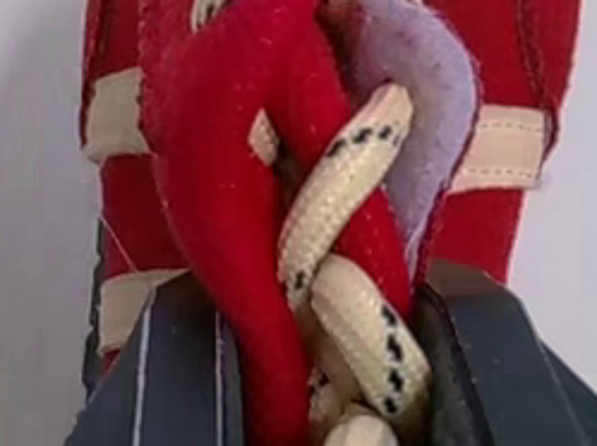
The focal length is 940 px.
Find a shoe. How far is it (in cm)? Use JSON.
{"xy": [332, 17], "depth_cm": 8.3}
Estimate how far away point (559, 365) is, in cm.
7.0
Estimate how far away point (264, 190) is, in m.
0.07
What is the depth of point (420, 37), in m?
0.08
